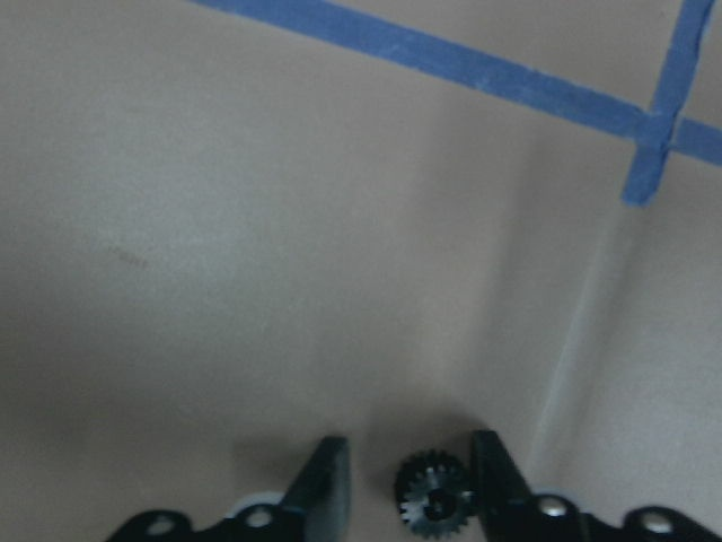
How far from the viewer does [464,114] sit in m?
0.143

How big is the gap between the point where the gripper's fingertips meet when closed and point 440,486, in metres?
0.019

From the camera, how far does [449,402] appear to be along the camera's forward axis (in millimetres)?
151

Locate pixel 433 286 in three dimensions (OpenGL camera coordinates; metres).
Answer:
(0.020, -0.004, -0.148)

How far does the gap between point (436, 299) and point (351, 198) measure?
3.7cm

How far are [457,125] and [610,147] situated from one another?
44mm

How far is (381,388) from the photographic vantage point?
0.150 meters

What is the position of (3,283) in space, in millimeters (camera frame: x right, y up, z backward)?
(-96, -3, -139)

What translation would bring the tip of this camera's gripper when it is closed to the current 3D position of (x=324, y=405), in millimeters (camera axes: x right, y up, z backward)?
(-24, 20, 11)

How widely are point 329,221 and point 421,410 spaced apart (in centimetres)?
6.0

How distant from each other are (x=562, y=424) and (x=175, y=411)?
0.112 metres

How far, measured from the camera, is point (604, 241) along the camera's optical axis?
150mm

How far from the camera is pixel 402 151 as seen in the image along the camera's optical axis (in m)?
0.143

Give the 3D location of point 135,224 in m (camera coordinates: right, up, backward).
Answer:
(-0.061, 0.013, -0.140)

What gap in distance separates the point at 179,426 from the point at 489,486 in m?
0.085

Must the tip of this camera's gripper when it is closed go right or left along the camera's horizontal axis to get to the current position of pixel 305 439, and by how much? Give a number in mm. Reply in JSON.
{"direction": "left", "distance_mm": 29}

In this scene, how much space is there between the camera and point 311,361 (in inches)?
5.80

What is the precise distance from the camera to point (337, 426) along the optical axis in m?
0.150

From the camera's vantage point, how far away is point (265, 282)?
0.144 meters

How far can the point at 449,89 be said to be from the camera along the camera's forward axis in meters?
0.142

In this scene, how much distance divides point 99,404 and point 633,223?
159mm
